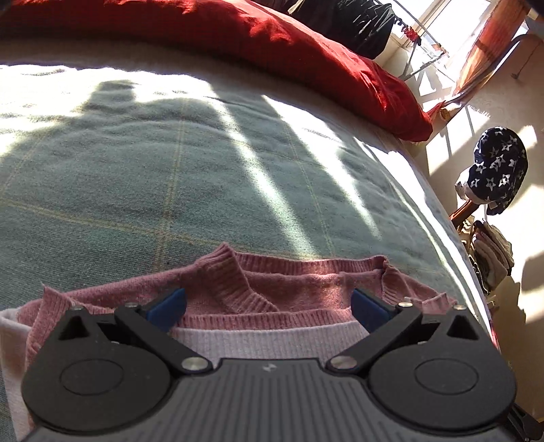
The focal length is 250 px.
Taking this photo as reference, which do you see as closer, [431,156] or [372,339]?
[372,339]

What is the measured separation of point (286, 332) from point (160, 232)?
11.5cm

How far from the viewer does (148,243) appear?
0.17m

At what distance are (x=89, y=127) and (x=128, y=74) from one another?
0.16m

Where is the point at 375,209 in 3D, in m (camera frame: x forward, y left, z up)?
(0.346, -0.155, 0.028)

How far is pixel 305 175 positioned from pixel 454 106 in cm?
187.9

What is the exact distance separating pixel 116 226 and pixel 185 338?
0.317ft

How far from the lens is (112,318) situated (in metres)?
0.08

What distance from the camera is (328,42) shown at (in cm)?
62.5

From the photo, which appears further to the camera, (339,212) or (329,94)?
(329,94)

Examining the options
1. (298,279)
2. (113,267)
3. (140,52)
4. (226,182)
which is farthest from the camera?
(140,52)

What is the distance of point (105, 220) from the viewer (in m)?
0.16

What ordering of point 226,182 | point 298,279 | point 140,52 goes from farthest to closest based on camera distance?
1. point 140,52
2. point 226,182
3. point 298,279

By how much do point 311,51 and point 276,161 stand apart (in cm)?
39.8

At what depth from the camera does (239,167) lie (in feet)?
0.87

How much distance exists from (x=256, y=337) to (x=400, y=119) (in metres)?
0.84

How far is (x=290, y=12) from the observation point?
40.55 inches

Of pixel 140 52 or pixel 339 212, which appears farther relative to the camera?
pixel 140 52

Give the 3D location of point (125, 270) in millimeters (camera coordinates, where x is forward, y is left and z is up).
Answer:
(147, 94, -27)

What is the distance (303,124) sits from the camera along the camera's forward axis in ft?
1.35

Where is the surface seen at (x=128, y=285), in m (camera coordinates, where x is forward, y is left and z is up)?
(0.133, 0.085, -0.034)

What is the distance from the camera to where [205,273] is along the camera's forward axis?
161 millimetres

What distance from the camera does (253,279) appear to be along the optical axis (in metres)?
0.18
